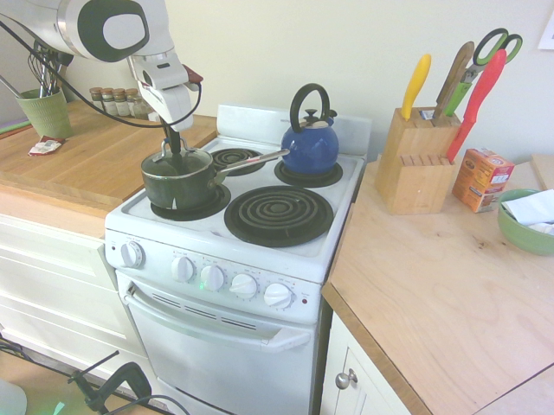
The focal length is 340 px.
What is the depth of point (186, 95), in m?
0.589
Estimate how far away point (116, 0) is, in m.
0.478
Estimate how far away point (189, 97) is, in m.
0.592
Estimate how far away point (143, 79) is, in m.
0.587
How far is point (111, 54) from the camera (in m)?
0.498
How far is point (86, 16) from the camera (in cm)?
45.7
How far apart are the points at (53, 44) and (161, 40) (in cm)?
16.2
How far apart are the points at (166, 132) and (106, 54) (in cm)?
22.2
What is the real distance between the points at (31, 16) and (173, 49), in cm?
20.5
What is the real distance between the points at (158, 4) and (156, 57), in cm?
7.9
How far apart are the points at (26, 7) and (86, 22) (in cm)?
11.6
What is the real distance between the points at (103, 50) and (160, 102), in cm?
14.2
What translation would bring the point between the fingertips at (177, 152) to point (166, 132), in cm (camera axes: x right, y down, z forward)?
-1.0, -3.5, -4.1
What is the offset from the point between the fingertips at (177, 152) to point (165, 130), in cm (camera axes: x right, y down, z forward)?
-1.1, -3.9, -4.1
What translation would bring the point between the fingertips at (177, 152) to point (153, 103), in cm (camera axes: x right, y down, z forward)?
-2.3, -8.5, -7.9
